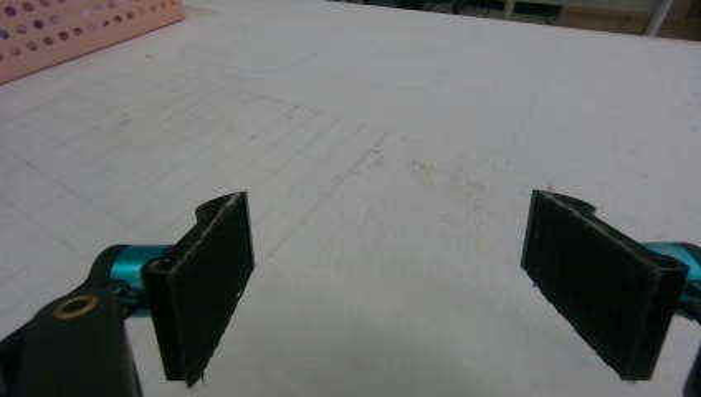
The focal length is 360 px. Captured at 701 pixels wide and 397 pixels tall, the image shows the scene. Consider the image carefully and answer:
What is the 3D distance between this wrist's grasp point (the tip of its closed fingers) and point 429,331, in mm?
54

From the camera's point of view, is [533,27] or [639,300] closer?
[639,300]

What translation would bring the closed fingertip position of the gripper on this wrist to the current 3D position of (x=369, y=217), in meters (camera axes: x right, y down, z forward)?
(0.001, 0.003, 0.070)

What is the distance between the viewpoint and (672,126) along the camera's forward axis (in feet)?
0.75

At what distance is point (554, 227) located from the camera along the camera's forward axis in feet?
0.29

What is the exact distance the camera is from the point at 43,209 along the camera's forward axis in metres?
0.20

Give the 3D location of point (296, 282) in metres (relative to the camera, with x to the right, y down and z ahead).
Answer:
(-0.023, 0.036, 0.156)

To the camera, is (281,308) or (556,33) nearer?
(281,308)

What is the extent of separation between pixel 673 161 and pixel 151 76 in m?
0.40

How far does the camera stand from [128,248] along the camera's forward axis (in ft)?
0.25

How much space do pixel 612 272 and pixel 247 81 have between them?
302 mm

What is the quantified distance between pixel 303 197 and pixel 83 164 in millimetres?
153

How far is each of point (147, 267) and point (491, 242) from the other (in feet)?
0.47

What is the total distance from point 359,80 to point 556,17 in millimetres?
2337

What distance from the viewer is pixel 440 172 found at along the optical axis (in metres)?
0.20

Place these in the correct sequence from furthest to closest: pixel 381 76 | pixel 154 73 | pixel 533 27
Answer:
pixel 533 27, pixel 154 73, pixel 381 76

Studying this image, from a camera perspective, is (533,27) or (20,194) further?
(533,27)

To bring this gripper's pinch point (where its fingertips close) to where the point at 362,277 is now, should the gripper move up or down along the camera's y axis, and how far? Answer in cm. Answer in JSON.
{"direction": "down", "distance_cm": 2.8}

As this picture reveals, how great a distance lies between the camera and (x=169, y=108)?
0.28 m

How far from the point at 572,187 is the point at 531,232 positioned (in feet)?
0.39

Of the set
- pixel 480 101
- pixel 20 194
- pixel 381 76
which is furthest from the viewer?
pixel 381 76

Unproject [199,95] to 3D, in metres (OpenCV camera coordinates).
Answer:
(-0.126, -0.086, 0.298)

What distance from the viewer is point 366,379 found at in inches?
4.90

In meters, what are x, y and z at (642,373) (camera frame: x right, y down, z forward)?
(0.055, 0.033, 0.067)

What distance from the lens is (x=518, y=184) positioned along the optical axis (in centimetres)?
19.5

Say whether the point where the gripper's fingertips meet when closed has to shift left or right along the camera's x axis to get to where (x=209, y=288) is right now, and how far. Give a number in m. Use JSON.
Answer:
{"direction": "left", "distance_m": 0.038}

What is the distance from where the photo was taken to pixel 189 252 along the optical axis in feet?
0.23
